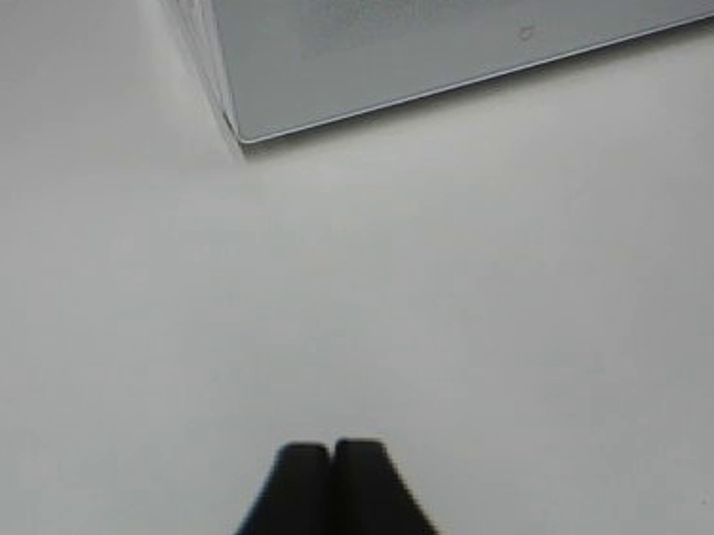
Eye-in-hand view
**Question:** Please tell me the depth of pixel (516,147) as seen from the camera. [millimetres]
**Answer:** 518 millimetres

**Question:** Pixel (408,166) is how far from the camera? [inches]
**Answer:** 20.2 inches

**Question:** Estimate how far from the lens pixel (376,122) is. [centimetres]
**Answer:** 53.9 centimetres

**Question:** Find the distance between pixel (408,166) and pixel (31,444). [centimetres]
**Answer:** 24.0 centimetres

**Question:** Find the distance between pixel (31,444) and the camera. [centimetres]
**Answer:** 41.2 centimetres

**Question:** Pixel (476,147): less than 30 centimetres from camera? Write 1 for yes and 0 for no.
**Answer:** 0

